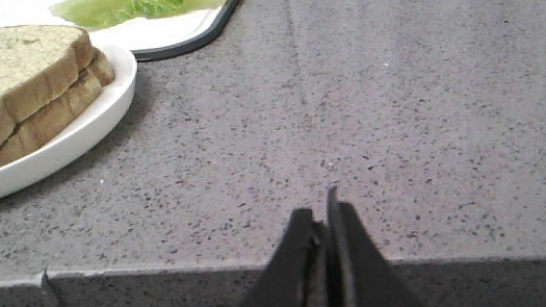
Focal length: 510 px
**Measured only along the gripper's pointing direction, how far away from the fingertips is the plate at x=100, y=118?**
About 0.158 m.

**depth from camera for the top bread**
About 0.300 m.

**teleop check: sideways distance from claw to the plate at x=100, y=118?**
0.119 m left.

**does the tool need to go right to center on the top bread**
No.

